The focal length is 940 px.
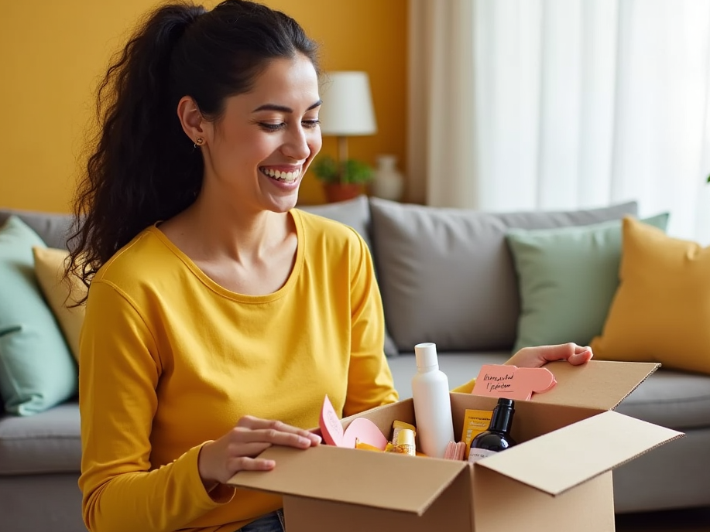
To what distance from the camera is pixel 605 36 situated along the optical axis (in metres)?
3.41

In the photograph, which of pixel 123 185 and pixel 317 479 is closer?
pixel 317 479

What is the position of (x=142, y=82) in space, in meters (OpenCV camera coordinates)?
(-0.30, -0.26, 1.31)

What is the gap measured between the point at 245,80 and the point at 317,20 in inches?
132

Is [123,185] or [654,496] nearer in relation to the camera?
[123,185]

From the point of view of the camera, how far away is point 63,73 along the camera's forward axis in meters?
4.26

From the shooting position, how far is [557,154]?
367 centimetres

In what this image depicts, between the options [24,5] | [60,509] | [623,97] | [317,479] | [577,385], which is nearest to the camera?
[317,479]

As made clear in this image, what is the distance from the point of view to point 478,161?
3.97 meters

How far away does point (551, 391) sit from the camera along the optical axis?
3.48 ft

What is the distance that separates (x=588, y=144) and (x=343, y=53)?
4.84 feet

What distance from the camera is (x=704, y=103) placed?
3032 mm

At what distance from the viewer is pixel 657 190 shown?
3.29 meters

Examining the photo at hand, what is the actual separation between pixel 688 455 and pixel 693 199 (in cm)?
102

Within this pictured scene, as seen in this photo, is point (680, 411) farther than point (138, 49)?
Yes

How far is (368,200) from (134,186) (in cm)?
192

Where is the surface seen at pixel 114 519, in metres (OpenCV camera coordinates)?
(-0.28, 0.29, 1.08)

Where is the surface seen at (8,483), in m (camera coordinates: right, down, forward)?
(-0.87, 0.55, 2.34)

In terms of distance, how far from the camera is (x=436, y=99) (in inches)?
165

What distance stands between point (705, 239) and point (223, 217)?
224 centimetres

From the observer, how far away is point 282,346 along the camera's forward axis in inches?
50.1

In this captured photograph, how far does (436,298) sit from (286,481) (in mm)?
2174

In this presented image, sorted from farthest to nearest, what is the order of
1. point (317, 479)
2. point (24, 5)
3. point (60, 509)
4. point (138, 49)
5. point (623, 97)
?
point (24, 5) > point (623, 97) > point (60, 509) > point (138, 49) > point (317, 479)
